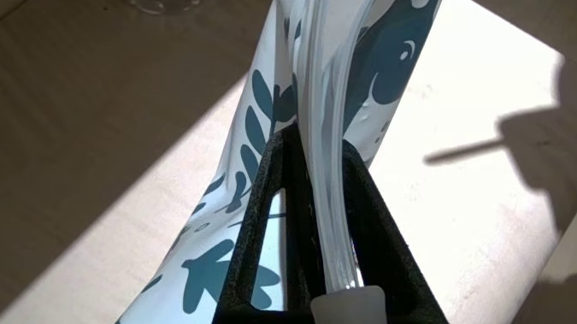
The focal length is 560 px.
Operator: Report the depth value at point (x=1, y=108). In centimetres, please.
Robot: Along the camera's viewing axis, point (x=1, y=108) is 32.1 centimeters out.
Operator: Report the depth value at point (x=195, y=187). In centimetres, please.
Robot: Along the camera's viewing axis, point (x=195, y=187) is 31.1 centimeters out.
Operator: Report the depth value at point (x=108, y=286). In centimetres, please.
Robot: Along the camera's viewing axis, point (x=108, y=286) is 28.4 centimeters out.
Operator: Report the depth value at point (x=3, y=79). In centimetres, please.
Robot: Along the camera's viewing axis, point (x=3, y=79) is 33.0 centimeters out.
